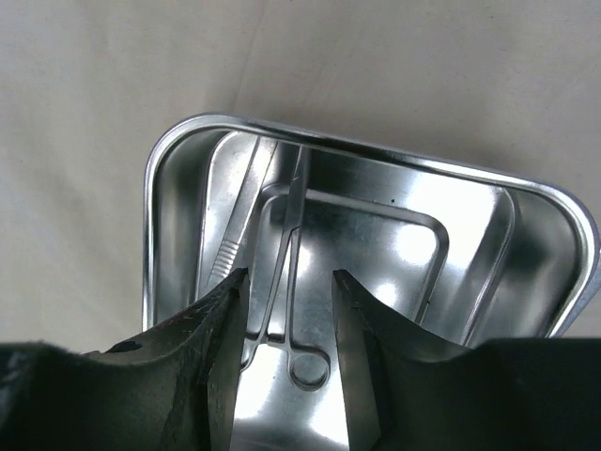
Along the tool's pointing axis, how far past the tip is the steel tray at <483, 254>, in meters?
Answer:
0.020m in the pointing direction.
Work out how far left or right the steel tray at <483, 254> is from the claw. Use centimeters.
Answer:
My estimate is 8.9cm right.
